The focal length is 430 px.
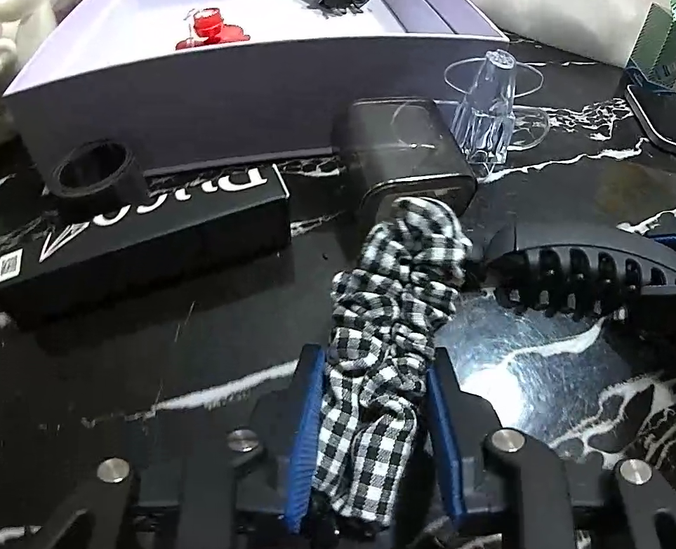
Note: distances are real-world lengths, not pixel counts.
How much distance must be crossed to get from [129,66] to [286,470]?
15.0cm

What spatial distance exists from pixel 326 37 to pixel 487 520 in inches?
6.28

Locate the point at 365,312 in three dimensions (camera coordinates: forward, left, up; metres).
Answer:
(0.117, -0.007, -0.010)

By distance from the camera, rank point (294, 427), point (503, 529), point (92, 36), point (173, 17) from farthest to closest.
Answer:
point (173, 17), point (92, 36), point (294, 427), point (503, 529)

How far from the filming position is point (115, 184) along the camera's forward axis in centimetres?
14.1

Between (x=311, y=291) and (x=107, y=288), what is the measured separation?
0.245 feet

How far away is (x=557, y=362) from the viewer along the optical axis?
135mm

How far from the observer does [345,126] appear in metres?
0.152

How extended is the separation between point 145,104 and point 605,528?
0.652 ft

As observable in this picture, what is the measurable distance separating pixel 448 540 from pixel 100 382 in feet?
0.395

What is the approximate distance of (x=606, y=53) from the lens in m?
0.273

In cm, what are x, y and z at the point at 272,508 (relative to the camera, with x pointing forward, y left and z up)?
(7.0, 1.2, -4.3)

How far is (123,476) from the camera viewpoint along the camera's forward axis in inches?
2.71

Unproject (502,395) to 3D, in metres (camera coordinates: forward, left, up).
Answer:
(0.129, -0.053, -0.040)

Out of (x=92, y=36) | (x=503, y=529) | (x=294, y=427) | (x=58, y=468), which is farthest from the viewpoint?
(x=92, y=36)

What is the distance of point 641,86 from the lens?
25.7 cm

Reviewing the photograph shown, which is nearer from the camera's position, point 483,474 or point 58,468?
point 483,474

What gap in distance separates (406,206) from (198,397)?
0.286 feet

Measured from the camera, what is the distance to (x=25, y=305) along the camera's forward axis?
128 mm

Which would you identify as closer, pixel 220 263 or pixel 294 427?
pixel 294 427

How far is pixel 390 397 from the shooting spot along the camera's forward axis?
106 millimetres

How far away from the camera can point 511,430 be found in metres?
0.080
